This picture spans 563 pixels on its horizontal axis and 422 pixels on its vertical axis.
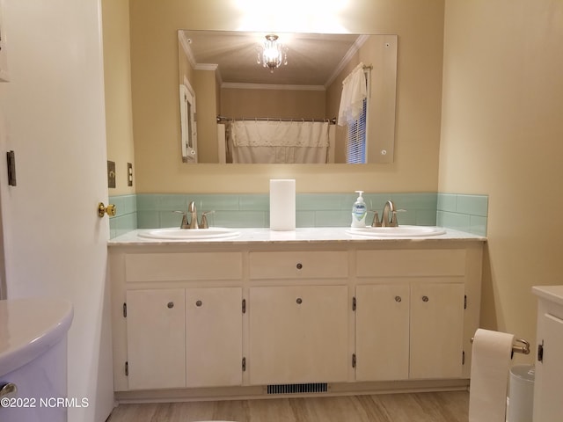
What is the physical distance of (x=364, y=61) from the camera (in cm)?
214

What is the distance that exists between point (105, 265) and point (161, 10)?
4.73 feet

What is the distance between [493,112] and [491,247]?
2.11ft

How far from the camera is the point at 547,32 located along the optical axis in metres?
1.39

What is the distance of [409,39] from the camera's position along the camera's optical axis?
2.17 m

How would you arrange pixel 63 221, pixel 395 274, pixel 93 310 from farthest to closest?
pixel 395 274 → pixel 93 310 → pixel 63 221

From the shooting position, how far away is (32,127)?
107 cm

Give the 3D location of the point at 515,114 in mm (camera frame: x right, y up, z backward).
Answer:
(1011, 415, -1566)

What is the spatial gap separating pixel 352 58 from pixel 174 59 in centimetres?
103

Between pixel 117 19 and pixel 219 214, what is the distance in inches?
45.0

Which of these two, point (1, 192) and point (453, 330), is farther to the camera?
point (453, 330)

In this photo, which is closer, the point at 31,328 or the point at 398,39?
the point at 31,328

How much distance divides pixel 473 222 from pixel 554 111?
2.22 feet

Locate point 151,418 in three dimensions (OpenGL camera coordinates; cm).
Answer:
(-60, -96, -167)

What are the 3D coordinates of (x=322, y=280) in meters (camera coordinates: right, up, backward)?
(0.20, -0.34, -1.75)

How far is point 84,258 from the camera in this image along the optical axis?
1.41 meters

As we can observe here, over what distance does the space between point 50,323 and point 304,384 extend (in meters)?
1.49

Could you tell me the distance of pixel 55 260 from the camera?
1.19 metres

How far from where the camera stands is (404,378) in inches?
70.7

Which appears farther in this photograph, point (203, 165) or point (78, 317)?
point (203, 165)

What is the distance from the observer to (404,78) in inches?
86.0

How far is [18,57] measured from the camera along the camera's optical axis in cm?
101

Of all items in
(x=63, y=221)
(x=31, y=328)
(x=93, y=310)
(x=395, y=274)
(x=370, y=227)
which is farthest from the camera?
(x=370, y=227)
